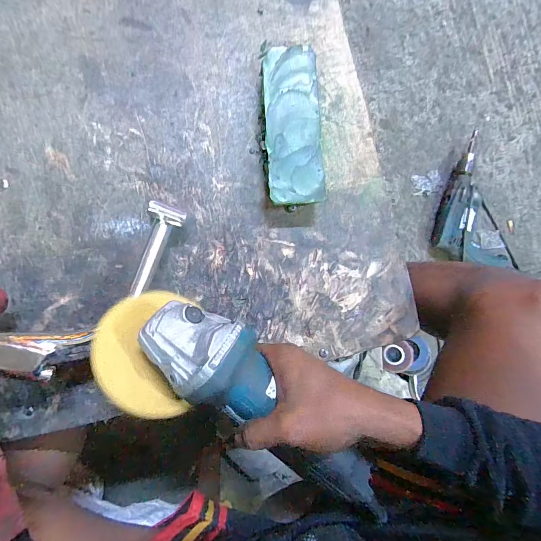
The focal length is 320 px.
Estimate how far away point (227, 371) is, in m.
0.255
